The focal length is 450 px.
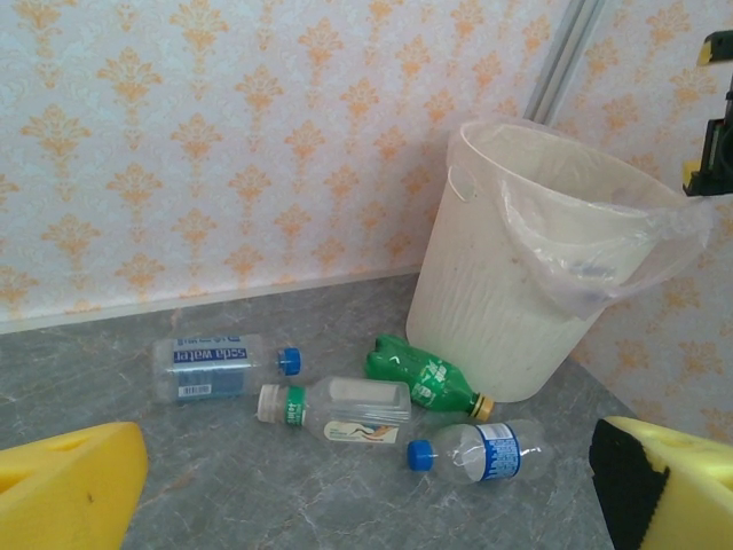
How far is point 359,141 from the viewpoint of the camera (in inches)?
25.86

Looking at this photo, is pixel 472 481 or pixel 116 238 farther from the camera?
pixel 116 238

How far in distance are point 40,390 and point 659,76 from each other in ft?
2.858

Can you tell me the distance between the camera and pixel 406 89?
64.4cm

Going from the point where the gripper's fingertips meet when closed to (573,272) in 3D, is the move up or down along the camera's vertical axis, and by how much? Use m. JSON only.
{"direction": "up", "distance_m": 0.039}

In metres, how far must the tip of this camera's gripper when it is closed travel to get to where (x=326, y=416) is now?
0.395

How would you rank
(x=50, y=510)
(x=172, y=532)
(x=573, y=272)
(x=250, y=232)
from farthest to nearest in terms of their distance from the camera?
(x=250, y=232), (x=573, y=272), (x=172, y=532), (x=50, y=510)

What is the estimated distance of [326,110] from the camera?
1.981ft

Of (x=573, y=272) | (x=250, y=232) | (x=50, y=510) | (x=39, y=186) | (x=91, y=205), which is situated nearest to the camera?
(x=50, y=510)

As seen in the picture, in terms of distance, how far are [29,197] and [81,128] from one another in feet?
0.318

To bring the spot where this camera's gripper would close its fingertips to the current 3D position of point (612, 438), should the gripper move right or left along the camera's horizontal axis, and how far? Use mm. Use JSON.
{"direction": "right", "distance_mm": 47}

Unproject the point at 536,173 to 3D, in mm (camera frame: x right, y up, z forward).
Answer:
(259, 151, 661)

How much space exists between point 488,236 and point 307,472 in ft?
1.017

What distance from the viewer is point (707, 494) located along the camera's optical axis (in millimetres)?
62

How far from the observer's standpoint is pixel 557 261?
44.8 cm

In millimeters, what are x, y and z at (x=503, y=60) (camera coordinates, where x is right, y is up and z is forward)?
(222, 336, 697)

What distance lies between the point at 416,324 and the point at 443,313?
0.073 metres

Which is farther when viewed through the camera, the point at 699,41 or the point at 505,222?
the point at 699,41

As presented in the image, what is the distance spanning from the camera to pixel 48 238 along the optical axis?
0.521 metres

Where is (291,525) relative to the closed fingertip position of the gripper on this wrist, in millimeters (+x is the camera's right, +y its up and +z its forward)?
(-65, -195, 319)

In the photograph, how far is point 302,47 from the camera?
21.25 inches

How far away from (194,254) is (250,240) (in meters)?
0.081

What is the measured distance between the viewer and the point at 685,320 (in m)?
0.637

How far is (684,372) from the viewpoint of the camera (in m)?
0.646

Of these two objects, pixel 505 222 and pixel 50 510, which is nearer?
pixel 50 510

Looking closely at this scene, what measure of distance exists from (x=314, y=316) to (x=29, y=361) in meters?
0.344

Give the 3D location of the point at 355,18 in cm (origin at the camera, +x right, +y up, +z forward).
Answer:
(-0.7, 31.6, 55.0)
